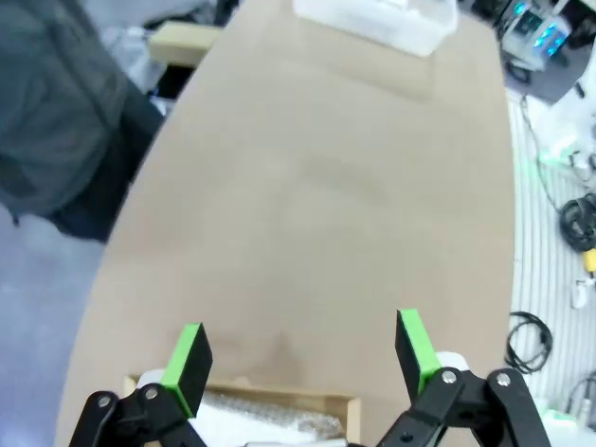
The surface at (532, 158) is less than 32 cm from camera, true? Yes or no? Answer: No
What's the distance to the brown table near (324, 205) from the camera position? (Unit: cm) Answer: 47.9 cm
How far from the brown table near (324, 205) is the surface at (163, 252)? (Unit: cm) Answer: 22.8 cm
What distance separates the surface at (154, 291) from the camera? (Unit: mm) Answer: 412 mm
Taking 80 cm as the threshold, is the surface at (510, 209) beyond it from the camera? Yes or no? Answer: No
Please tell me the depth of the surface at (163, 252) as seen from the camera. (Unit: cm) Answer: 43.0 cm
